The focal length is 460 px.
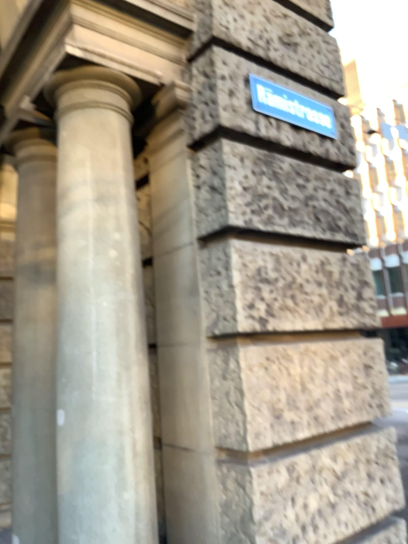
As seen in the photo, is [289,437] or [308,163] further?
[308,163]

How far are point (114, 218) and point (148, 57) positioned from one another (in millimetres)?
906

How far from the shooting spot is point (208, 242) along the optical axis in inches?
89.6

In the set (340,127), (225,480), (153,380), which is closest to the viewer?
(225,480)

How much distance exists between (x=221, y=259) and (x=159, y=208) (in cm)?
60

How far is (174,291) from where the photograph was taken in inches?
96.6

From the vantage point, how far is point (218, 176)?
2.28m

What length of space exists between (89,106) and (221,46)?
2.67 ft

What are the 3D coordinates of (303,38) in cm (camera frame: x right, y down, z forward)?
(64, -144, 289)

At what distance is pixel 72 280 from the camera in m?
1.96

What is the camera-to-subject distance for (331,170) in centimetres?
281

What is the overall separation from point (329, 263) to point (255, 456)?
113cm

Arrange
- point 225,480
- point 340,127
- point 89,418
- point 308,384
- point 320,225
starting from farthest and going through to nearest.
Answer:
point 340,127 > point 320,225 > point 308,384 > point 225,480 > point 89,418

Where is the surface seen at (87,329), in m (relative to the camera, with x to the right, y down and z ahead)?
(-0.49, 0.27, 1.94)

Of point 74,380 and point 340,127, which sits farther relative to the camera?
point 340,127

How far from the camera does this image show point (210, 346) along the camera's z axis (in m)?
2.22

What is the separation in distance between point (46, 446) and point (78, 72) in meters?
1.86

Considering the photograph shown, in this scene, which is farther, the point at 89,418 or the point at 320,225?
the point at 320,225

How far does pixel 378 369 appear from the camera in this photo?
8.85 feet

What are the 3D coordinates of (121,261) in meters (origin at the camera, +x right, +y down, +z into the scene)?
(-0.36, -0.02, 2.04)

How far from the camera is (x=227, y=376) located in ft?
6.93

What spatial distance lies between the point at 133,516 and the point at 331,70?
2.77 m

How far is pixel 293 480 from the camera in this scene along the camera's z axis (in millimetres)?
2105
